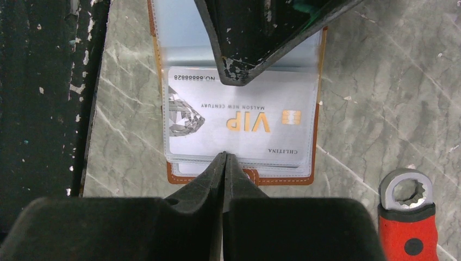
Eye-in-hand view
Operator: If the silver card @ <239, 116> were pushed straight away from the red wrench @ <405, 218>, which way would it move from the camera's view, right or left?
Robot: left
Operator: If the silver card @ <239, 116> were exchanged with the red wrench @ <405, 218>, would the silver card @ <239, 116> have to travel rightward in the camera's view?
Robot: yes
